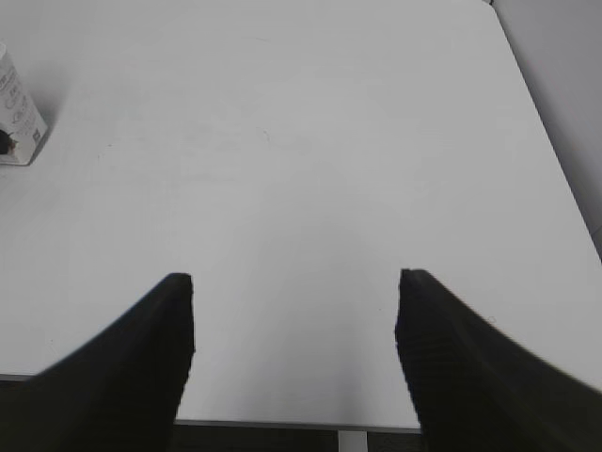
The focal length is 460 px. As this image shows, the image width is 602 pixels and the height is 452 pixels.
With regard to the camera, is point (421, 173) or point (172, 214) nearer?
point (172, 214)

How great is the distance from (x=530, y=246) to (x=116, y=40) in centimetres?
50.2

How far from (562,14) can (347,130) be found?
11.45 inches

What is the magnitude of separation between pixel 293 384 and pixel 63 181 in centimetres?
27.3

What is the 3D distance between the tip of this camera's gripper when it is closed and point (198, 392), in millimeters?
243

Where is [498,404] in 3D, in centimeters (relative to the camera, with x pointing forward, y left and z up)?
(6.7, -2.8, -2.8)

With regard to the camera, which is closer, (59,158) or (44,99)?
(59,158)

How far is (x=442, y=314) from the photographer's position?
94 mm

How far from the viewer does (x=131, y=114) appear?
480mm

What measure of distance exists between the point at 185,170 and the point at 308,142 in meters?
0.128

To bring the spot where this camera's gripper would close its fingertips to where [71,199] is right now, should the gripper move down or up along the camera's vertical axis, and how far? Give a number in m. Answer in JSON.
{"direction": "up", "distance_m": 0.034}

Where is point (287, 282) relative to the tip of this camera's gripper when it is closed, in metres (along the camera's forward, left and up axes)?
(0.263, 0.012, -0.036)

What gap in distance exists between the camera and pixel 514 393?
69 mm

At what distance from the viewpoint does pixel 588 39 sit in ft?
1.627

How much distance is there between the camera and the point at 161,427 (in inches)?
3.76

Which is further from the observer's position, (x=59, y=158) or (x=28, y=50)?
(x=28, y=50)

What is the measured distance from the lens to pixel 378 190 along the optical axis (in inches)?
17.78

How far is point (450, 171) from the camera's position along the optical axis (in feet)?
1.562

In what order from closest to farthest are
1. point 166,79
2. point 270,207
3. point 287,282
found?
point 287,282 → point 270,207 → point 166,79

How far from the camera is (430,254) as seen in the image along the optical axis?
41.4 centimetres

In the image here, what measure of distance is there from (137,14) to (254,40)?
0.150m

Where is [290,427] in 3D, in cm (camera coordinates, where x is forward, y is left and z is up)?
(32.6, 0.9, -15.3)

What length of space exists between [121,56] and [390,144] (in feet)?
1.051

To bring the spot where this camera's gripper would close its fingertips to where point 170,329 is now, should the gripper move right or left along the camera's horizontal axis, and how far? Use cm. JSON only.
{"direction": "left", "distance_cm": 2.7}

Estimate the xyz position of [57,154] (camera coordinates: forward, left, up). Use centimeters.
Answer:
(43.8, 23.1, 5.1)

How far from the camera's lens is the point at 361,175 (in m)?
0.461

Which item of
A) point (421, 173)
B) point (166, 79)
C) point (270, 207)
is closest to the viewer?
point (270, 207)
